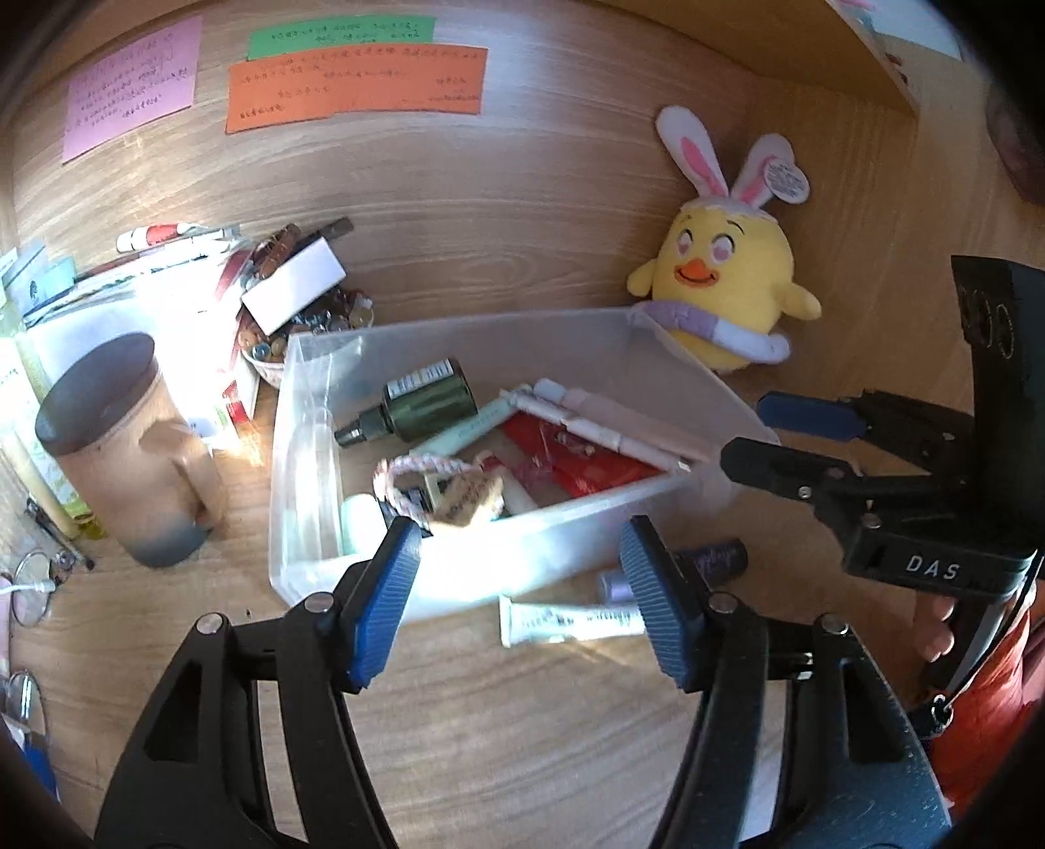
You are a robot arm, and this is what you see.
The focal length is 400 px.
Tapping the yellow plush on its left side as the camera sees it: will that move the yellow plush away from the green bottle located at (x=430, y=399)?
(1) yes
(2) no
Answer: 1
Which side of the green bottle located at (x=430, y=399), left or right in the camera view, faces away from the yellow plush?
(1) right
(2) left
Answer: 2
If the yellow plush and the white tube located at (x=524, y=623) swapped places, would the yellow plush end up farther from the camera than it is now?
(1) yes
(2) no
Answer: 2
If you ran a tape measure from the lens to each object, which of the yellow plush or the white tube would give the smaller reading?
(1) the white tube
(2) the yellow plush
Answer: 1
With y growing downward, would a filter keeping objects whose y is greater than the y of the green bottle located at (x=430, y=399) keep the white tube?
(1) yes
(2) no
Answer: 1
When handing tools across in bottom-to-top image order, which of the yellow plush or the white tube passes over first?
(1) the white tube
(2) the yellow plush
Answer: 1
